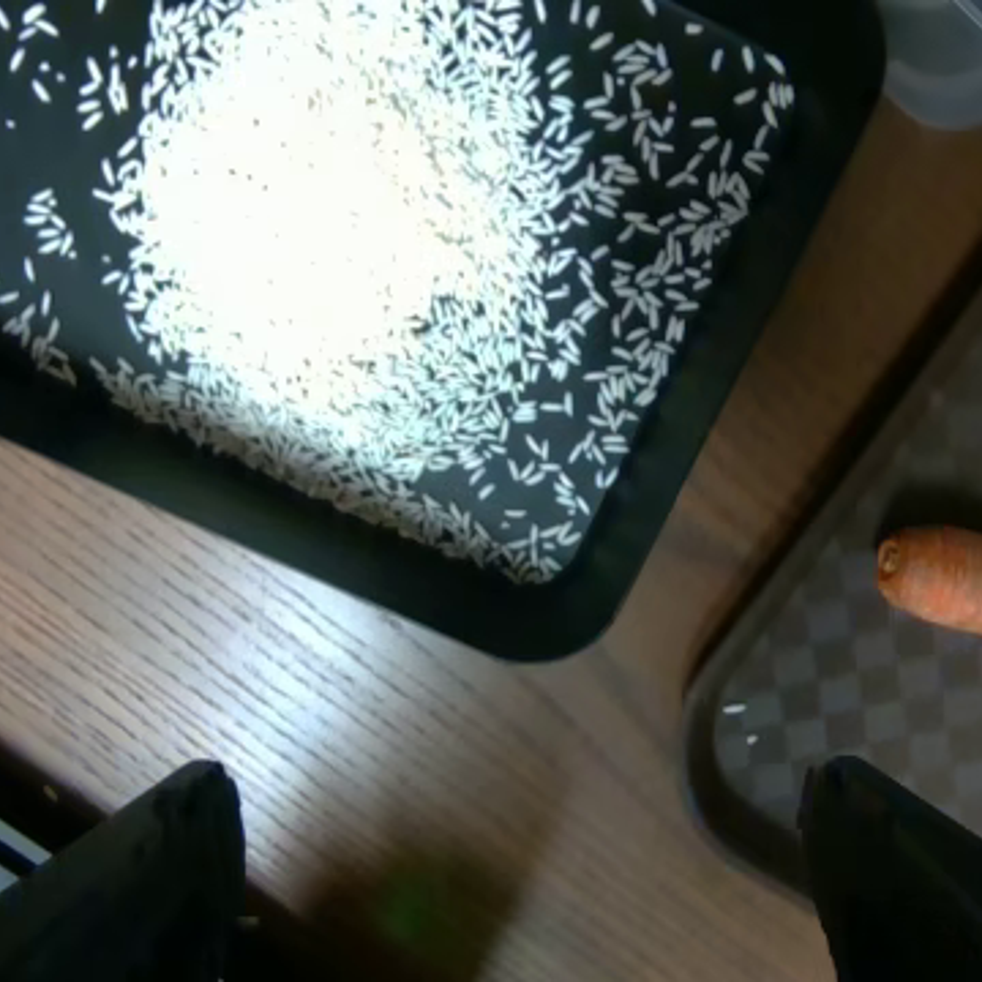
Q1. Starting from the centre of the picture, which direction leads away from the orange carrot, right or left?
A1. Left

Q2. Gust hitting the orange carrot on its outward-facing side: would it move left or right in the photo?
A2. Left

